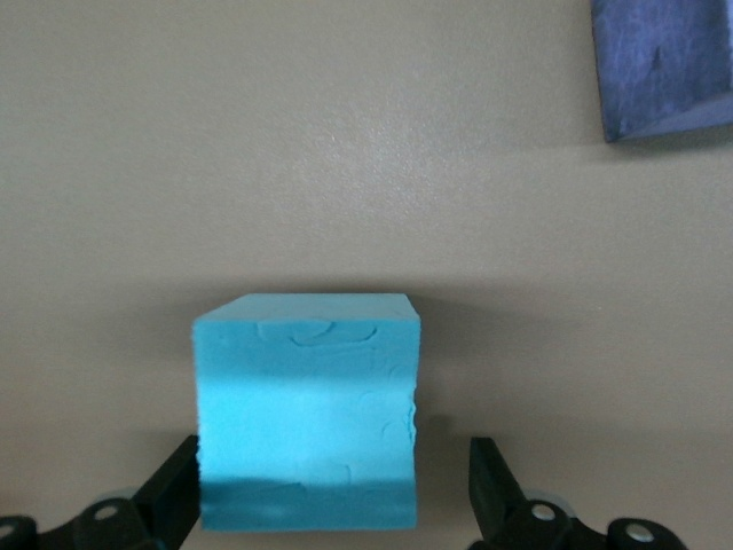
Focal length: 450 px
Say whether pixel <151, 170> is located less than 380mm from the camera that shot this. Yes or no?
yes
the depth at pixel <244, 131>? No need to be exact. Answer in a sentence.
From the viewpoint of this photo, pixel <244, 131> is 165mm away.
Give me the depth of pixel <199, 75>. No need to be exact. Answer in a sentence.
Along the camera's viewing axis, pixel <199, 75> is 163mm out.
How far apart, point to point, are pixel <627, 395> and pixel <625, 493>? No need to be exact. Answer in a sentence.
The distance of pixel <627, 395> from pixel <625, 493> is about 41mm.
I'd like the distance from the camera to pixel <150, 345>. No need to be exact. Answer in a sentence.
Along the camera's viewing axis, pixel <150, 345> is 172mm out.
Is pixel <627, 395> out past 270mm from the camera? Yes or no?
no
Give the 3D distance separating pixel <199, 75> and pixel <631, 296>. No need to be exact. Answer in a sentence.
A straight line from pixel <199, 75> to pixel <631, 296> would be 184mm long.
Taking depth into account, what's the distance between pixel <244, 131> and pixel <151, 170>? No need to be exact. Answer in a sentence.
Taking depth into account, pixel <244, 131> and pixel <151, 170> are 38mm apart.
